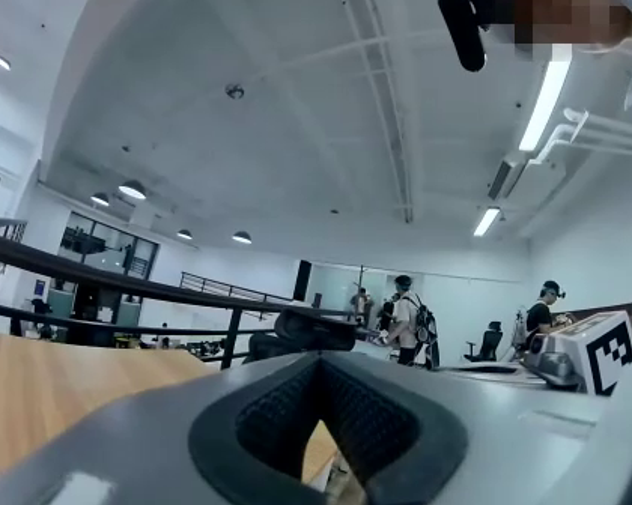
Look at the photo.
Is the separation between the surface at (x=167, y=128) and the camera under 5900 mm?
Yes
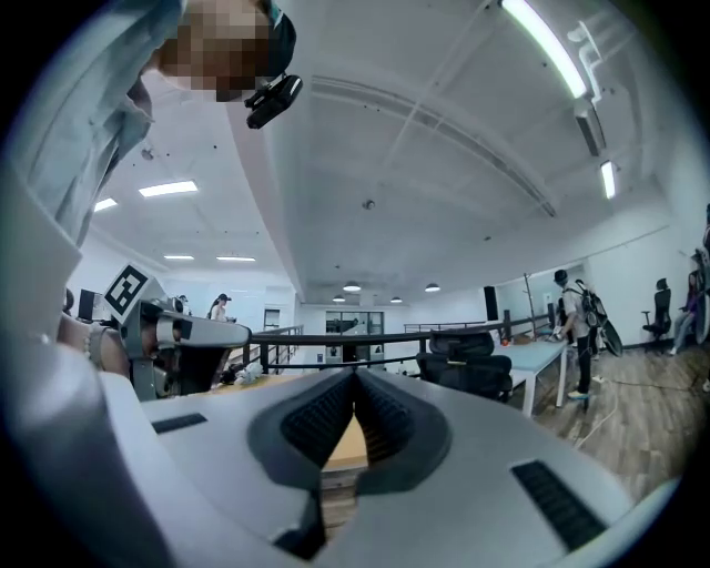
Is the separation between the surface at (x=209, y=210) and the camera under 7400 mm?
Yes
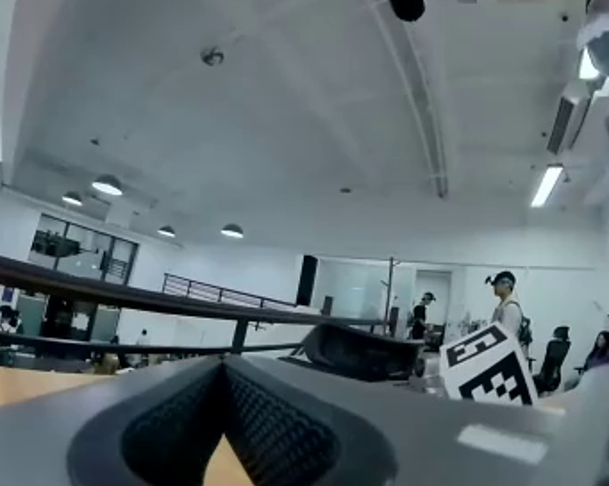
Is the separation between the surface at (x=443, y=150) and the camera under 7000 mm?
Yes
